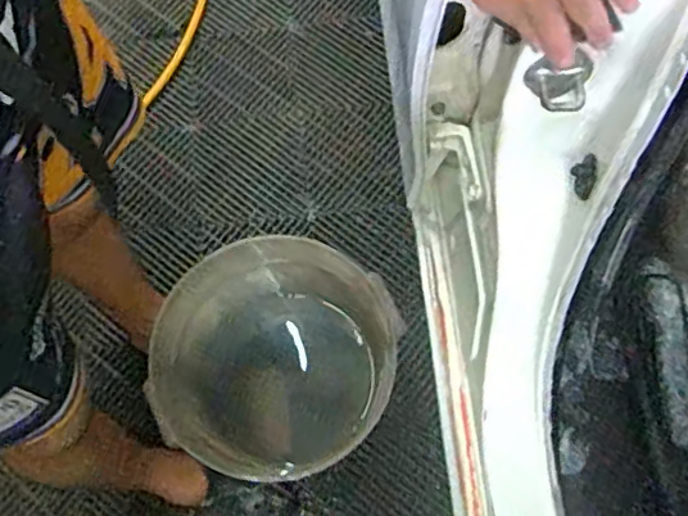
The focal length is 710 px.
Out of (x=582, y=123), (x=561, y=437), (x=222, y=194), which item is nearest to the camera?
(x=582, y=123)

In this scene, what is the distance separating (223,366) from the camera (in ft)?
3.611

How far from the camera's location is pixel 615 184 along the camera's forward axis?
573 millimetres

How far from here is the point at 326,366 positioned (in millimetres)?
1174

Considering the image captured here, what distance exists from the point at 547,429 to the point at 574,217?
25.1 cm

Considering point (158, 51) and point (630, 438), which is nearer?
point (630, 438)

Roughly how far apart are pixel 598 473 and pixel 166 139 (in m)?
0.944

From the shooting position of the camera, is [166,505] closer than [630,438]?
No

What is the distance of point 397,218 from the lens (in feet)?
4.118

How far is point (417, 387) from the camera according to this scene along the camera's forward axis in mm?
1176

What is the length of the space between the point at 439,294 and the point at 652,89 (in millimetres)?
482

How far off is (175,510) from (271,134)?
67.3cm

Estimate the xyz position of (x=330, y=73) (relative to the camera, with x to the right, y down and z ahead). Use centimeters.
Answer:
(-2.5, -34.7, 134.7)

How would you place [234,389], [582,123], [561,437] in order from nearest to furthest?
[582,123]
[561,437]
[234,389]

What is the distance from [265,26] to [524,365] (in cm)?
91.8

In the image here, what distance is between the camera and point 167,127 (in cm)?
133.9

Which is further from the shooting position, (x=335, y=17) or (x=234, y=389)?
(x=335, y=17)

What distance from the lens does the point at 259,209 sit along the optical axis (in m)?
1.288

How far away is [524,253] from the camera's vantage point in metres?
0.712

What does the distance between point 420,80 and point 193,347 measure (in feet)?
1.957

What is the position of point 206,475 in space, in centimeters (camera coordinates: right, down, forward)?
(-20.1, 31.7, 104.2)

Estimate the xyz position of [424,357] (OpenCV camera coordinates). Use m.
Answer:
(0.133, 0.165, 1.189)

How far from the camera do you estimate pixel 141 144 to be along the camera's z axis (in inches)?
51.99
